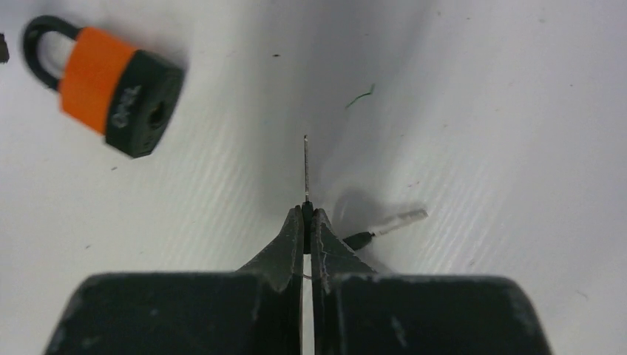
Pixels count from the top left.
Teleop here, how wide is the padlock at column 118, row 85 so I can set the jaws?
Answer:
Roughly 4.0 centimetres
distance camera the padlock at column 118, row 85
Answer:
Roughly 13.3 centimetres
